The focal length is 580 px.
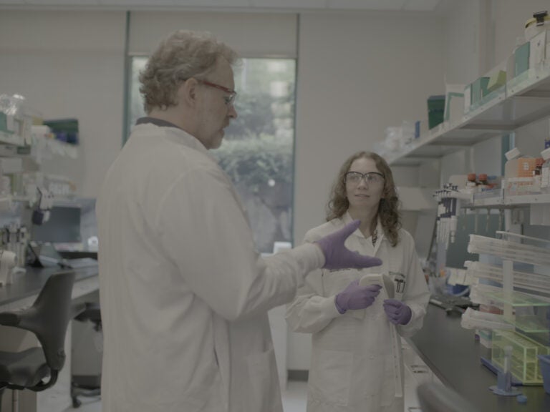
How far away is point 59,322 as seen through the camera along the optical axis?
10.1 feet

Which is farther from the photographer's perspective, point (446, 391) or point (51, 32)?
point (51, 32)

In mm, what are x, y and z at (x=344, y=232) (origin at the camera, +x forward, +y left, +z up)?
(1552, -189, -73)

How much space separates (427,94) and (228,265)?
175 inches

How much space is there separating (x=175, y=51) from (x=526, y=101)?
1.36 metres

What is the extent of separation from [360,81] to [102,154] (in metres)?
2.53

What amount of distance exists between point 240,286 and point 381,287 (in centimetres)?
100

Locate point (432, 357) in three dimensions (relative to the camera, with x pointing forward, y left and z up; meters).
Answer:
(2.09, -0.58, -0.56)

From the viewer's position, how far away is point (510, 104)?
220 centimetres

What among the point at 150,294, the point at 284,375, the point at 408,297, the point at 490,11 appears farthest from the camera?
the point at 284,375

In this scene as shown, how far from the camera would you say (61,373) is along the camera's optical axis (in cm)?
367

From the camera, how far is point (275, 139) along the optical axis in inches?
221

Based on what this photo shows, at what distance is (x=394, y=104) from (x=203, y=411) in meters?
4.36

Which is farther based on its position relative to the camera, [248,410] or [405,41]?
[405,41]

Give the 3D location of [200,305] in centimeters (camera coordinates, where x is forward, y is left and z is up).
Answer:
(138, 18, -24)

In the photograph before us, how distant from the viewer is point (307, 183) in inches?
210

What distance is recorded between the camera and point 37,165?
522 centimetres

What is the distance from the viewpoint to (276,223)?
5554 millimetres

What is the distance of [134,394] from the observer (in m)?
1.40

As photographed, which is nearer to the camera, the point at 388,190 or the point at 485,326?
the point at 485,326

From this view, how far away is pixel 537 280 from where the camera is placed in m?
1.99

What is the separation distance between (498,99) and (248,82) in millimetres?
3813

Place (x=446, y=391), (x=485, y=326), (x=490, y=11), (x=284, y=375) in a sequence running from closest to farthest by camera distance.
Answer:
1. (x=446, y=391)
2. (x=485, y=326)
3. (x=490, y=11)
4. (x=284, y=375)
